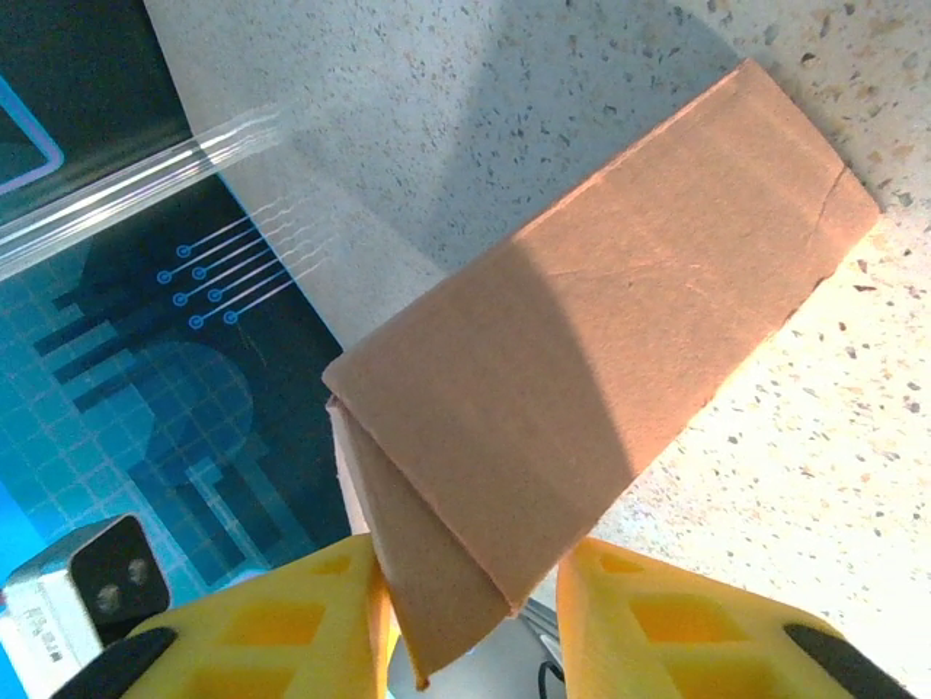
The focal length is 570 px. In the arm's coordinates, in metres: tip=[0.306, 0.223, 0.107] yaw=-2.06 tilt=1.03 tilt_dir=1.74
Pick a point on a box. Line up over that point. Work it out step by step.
Box: pixel (611, 322)
Where the gripper would land: (828, 278)
Gap right in the picture ≈ -0.012 m
Gap up in the picture ≈ 0.023 m, after correcting for the viewing angle (in raw pixels, the point is below the landing spot)
Picture right, in the arm's axes = (cos(yaw), sin(yaw)) = (cos(-2.06), sin(-2.06)) = (-0.470, -0.883)
Picture up, in the arm's axes = (-sin(yaw), cos(yaw)) = (0.883, -0.470)
Move = gap right × picture right + gap up × picture up = -0.012 × (-0.470, -0.883) + 0.023 × (0.883, -0.470) = (0.026, 0.000) m
New position = tip + move = (0.306, 0.223) + (0.026, 0.000) = (0.332, 0.223) m
Distance to move = √(0.026² + 0.000²) = 0.026 m
Lined up already (within 0.02 m)? 0.026 ≥ 0.02, so no
